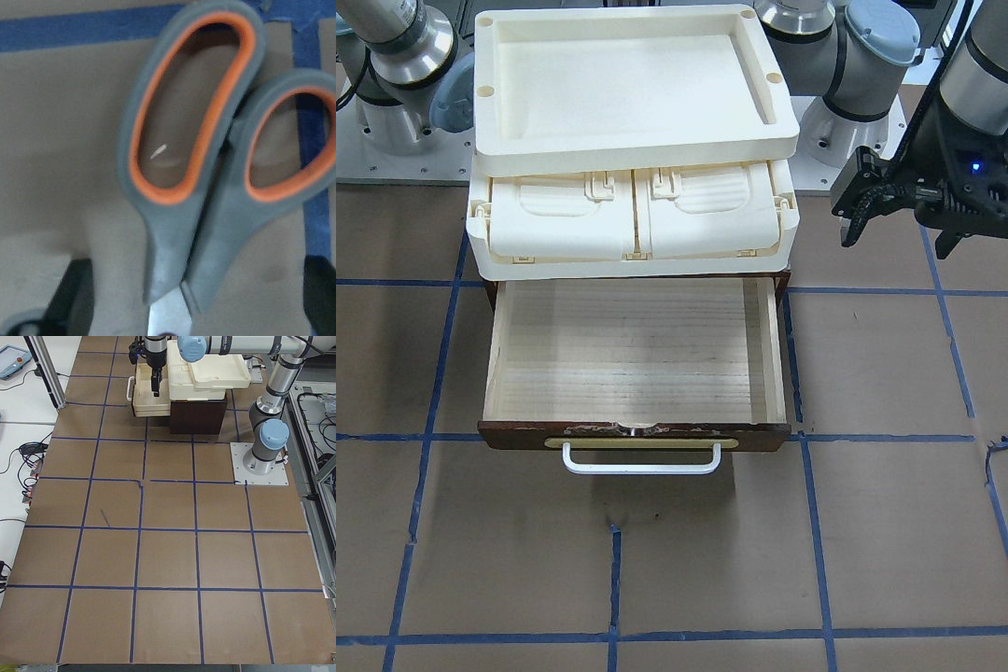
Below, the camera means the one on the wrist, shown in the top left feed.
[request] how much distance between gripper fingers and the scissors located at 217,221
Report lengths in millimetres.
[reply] Approx. 30 mm.
